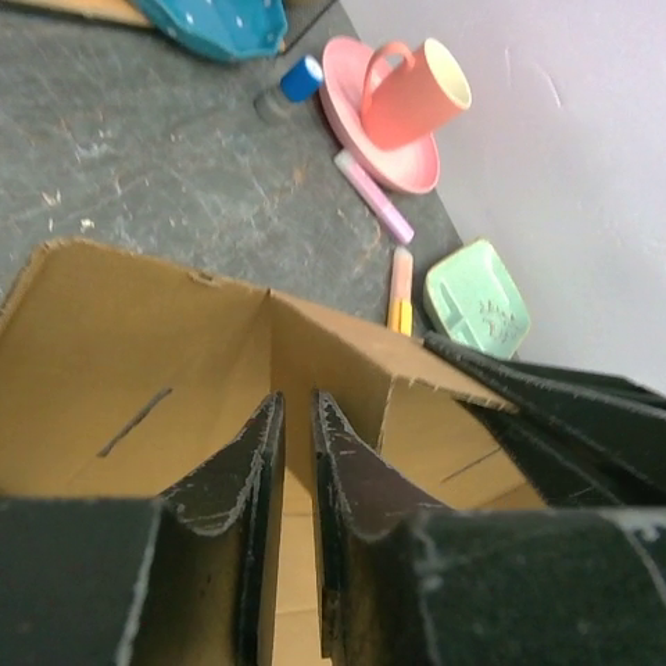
<question>How far forward must the end effector still travel before its fingertips draw level with the cardboard at (x=101, y=326)?</question>
<answer>18 millimeters.</answer>
<question>how much left or right till im lined up with the cardboard at (x=101, y=326)
(1) left by 54 millimeters (2) right by 54 millimeters</question>
<answer>1</answer>
<question>How far apart are the jaw tips and the yellow highlighter?
(1) 245 millimeters (2) 380 millimeters</question>
<answer>2</answer>
